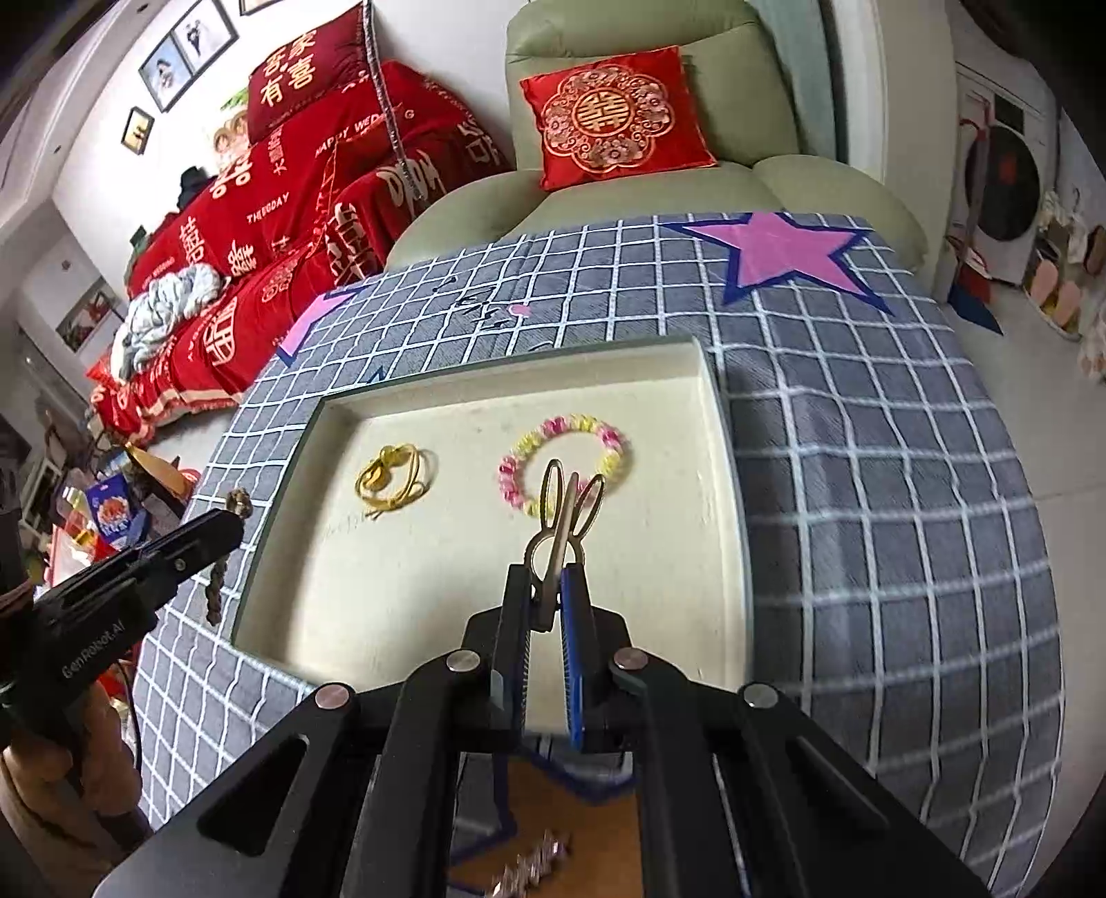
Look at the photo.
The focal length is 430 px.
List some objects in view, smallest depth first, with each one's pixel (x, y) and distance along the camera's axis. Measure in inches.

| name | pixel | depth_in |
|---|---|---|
| white shallow tray | [332, 592] | 9.6 |
| pink and yellow bracelet | [511, 468] | 9.7 |
| red covered sofa | [341, 215] | 30.1 |

